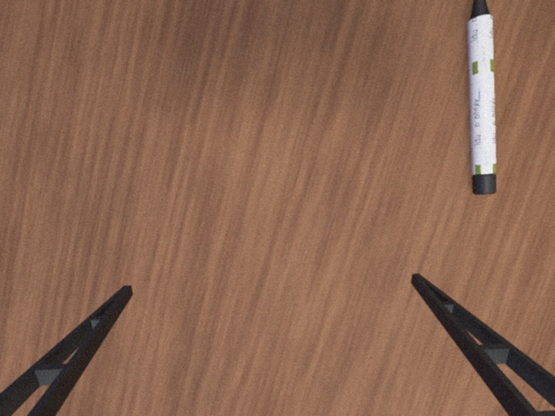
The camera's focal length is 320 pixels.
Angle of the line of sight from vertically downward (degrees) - 7°
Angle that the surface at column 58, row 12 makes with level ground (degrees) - 0°
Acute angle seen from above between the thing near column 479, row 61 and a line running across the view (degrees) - 86°
